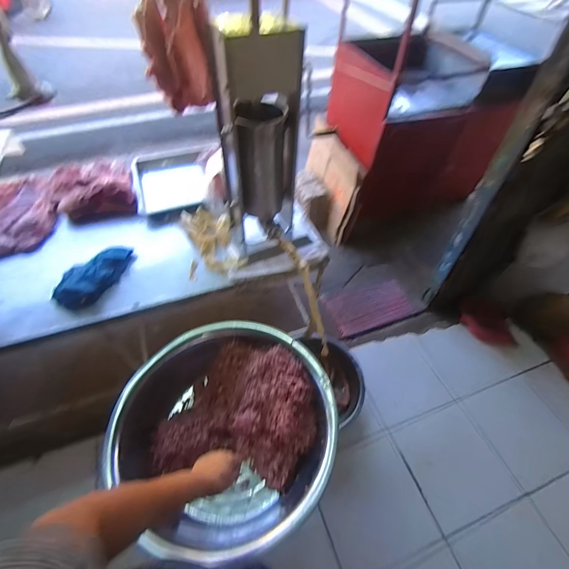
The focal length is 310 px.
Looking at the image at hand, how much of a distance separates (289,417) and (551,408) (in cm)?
135.8

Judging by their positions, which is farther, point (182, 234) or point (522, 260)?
point (522, 260)

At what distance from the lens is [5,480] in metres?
1.147

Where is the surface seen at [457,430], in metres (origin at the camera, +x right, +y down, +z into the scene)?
(0.768, 0.647, 1.368)

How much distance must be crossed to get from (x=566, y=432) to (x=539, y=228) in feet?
3.004

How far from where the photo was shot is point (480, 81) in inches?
63.85

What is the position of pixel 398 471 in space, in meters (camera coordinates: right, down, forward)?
(0.461, 0.755, 1.246)

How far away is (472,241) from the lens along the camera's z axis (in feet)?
4.238

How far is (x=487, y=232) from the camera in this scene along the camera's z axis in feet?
4.057

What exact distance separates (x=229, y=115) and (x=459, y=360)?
1541mm

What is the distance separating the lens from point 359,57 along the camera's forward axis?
5.165 feet

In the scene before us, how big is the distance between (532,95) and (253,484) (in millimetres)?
1383

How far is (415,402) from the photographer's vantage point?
1.427 m

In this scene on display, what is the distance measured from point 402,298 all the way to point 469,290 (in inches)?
13.86

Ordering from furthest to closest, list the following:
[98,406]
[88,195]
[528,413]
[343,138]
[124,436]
[343,138] → [528,413] → [98,406] → [88,195] → [124,436]

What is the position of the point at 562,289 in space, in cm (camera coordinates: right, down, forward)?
(130.1, 2.2, 144.0)

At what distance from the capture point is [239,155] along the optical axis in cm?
83.6

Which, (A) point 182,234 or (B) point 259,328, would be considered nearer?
(B) point 259,328

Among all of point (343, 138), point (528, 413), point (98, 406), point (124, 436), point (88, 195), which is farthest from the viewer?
point (343, 138)

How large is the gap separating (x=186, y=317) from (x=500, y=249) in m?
1.442

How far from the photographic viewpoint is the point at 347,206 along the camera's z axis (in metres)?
1.893

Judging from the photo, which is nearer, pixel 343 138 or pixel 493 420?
pixel 493 420

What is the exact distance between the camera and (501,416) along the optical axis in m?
1.423
